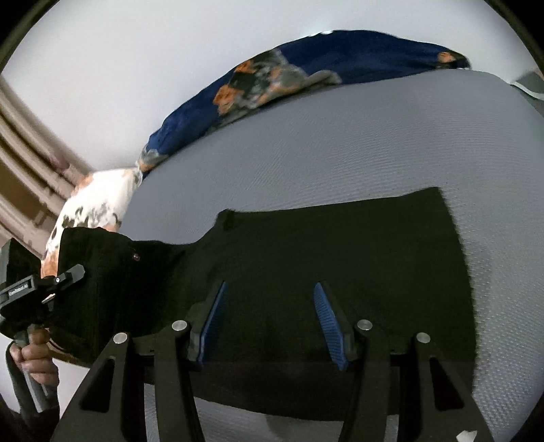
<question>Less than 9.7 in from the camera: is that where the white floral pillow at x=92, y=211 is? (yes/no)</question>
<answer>No</answer>
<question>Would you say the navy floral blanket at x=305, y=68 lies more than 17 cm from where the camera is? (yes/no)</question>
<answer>Yes</answer>
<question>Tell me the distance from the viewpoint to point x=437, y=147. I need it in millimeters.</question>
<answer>It's about 183 mm away.</answer>
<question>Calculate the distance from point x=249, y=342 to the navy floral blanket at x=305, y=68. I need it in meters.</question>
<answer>Roughly 0.460 m in a straight line.</answer>
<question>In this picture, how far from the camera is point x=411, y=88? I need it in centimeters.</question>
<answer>Estimated at 25.0 cm.</answer>
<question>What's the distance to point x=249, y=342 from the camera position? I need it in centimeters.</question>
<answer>Its depth is about 17.6 cm.</answer>
